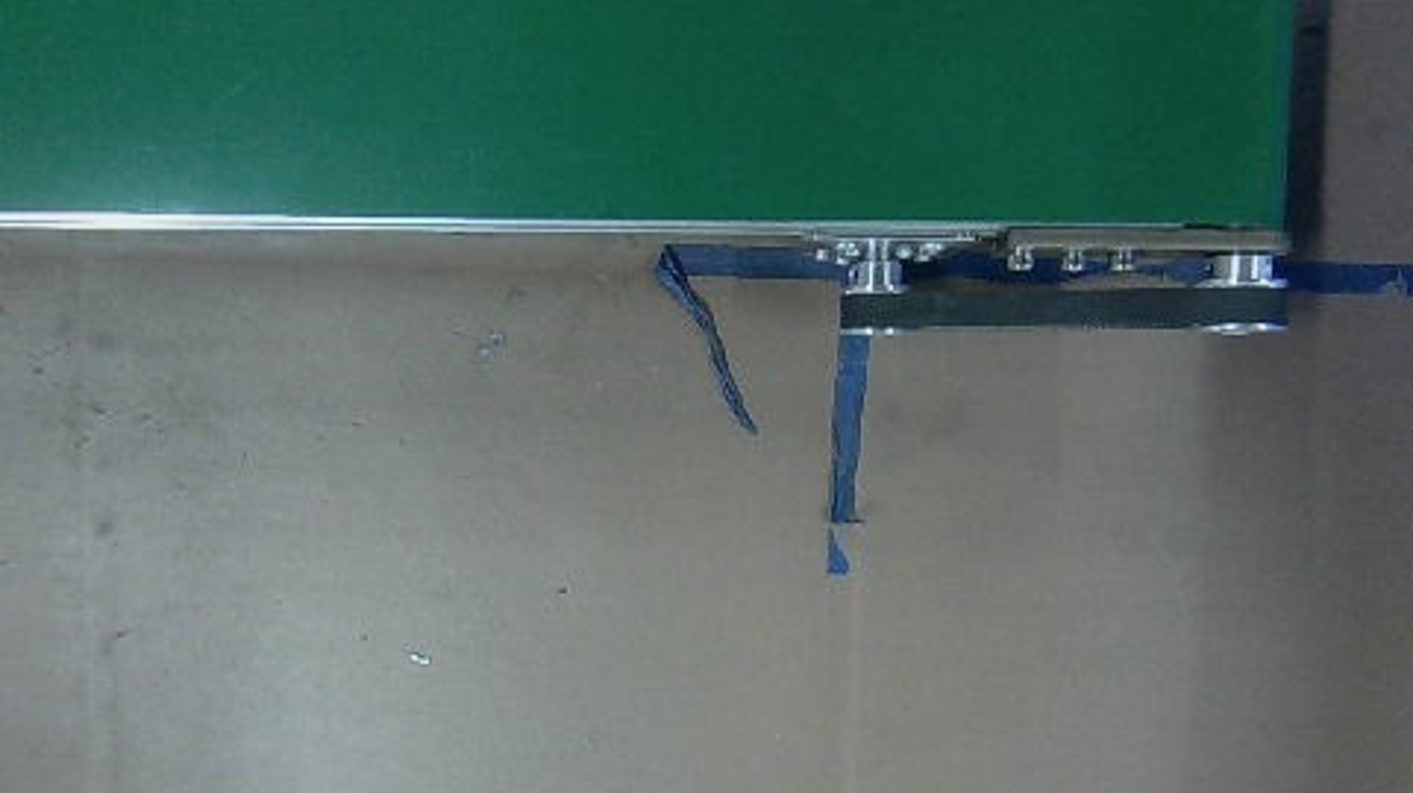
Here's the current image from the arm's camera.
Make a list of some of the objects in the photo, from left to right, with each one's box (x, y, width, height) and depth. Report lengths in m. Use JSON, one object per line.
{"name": "blue tape", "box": [655, 247, 103, 188], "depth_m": 0.448}
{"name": "blue tape", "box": [828, 335, 44, 191], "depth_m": 0.452}

